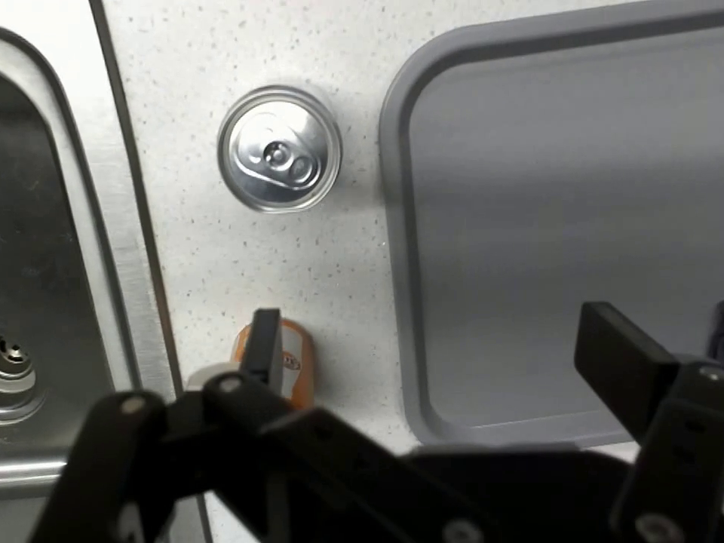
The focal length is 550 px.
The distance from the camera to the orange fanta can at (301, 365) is 364 millimetres.
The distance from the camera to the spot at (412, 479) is 81 millimetres.
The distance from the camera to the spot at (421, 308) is 389 millimetres.
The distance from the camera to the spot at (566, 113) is 348 millimetres.
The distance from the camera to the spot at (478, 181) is 358 millimetres.
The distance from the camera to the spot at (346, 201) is 356 millimetres.
